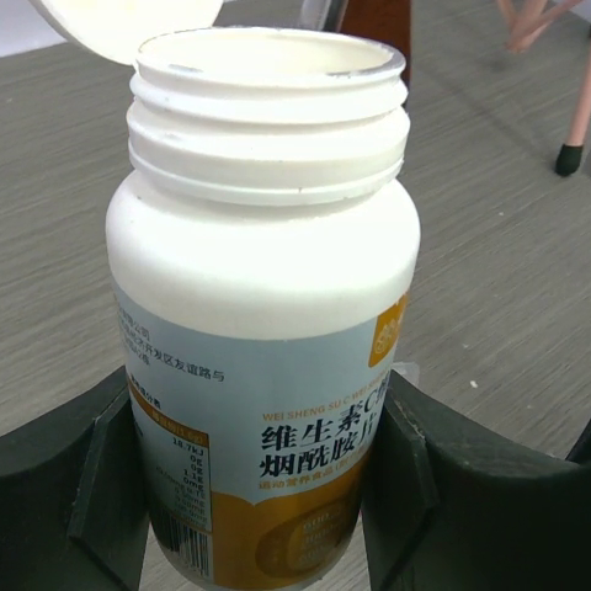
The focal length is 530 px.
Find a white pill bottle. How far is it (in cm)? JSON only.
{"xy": [262, 224], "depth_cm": 6.6}
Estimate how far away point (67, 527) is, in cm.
7.3
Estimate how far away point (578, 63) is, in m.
0.61
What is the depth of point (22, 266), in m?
0.38
